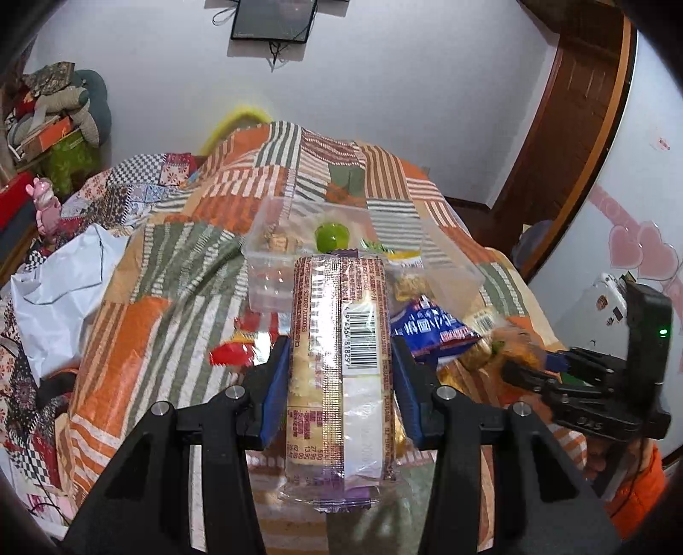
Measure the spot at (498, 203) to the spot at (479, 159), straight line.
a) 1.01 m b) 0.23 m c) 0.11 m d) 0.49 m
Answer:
d
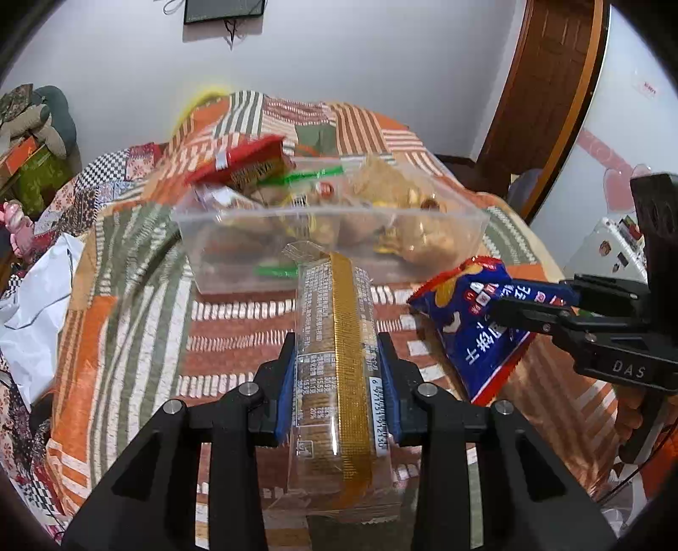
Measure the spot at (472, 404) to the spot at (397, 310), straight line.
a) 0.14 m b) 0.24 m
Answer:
a
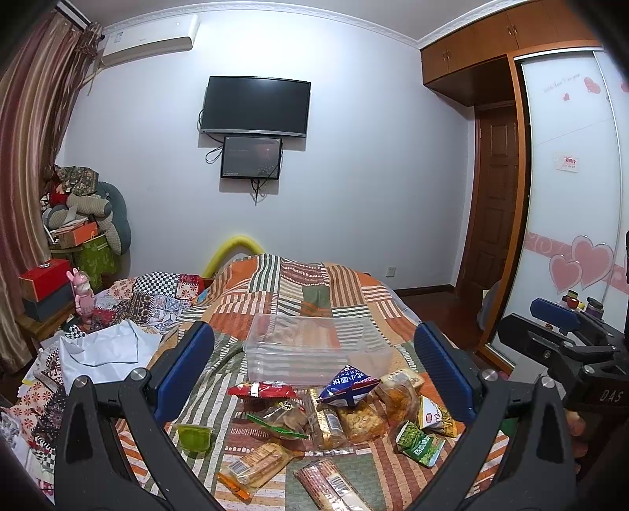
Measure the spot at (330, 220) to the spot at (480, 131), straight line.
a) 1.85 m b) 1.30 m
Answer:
a
